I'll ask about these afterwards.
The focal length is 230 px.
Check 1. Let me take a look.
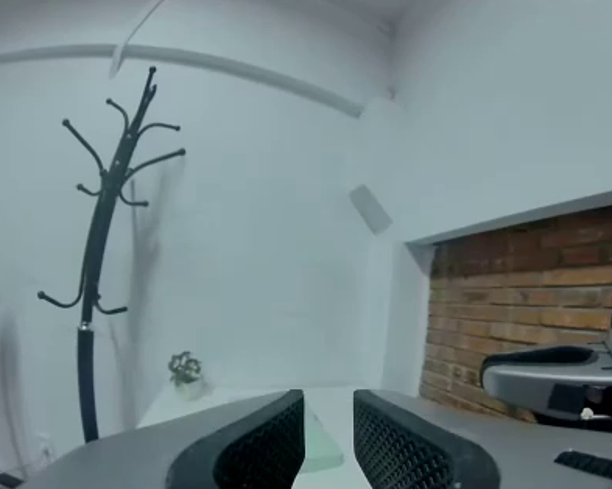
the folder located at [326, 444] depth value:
418 mm
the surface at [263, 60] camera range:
1008 mm
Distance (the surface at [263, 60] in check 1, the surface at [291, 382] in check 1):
1457 mm
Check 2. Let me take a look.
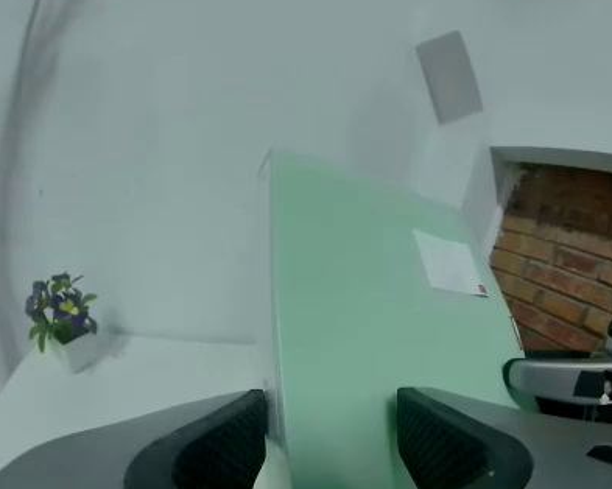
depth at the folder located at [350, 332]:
98 mm
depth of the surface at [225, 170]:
437 mm
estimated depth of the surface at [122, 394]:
269 mm
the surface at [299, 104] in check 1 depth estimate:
1097 mm
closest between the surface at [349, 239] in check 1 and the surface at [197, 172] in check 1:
the surface at [197, 172] in check 1
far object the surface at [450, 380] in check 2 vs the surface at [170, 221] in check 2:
the surface at [170, 221] in check 2
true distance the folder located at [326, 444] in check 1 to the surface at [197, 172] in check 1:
990 mm
